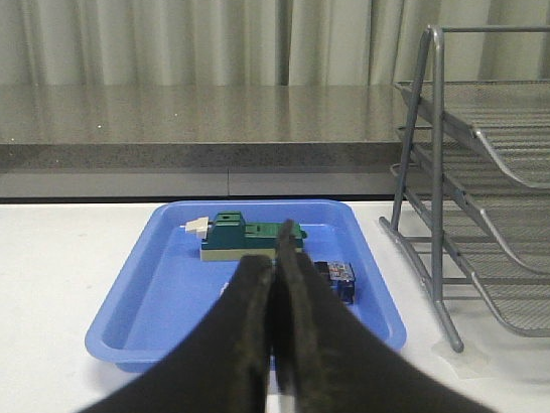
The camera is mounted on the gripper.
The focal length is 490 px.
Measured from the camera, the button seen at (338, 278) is 49.3 centimeters away.
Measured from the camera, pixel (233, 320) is 8.9 centimeters away.
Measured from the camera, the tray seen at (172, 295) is 51.4 centimeters away.
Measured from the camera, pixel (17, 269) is 57.8 centimeters away.
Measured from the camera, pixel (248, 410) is 6.7 centimeters away.
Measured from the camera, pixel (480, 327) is 47.4 centimeters away.
